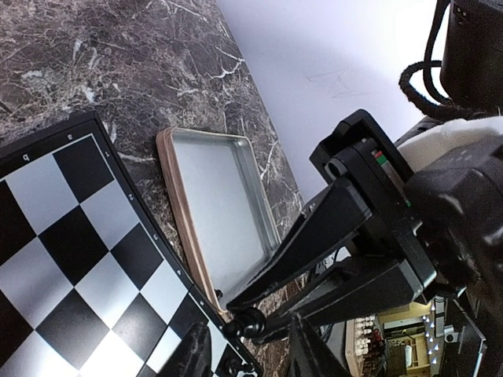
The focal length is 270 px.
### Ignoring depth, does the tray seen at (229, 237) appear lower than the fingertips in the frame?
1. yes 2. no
2.

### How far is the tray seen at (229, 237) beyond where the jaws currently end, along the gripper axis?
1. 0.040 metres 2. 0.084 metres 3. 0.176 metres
3.

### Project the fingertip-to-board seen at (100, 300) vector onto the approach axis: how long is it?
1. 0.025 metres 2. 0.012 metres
1.

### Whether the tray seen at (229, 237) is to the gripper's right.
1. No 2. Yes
1.

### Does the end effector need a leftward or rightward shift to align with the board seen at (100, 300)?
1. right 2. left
2.

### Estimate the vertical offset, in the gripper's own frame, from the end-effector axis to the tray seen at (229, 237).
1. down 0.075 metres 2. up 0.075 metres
1.

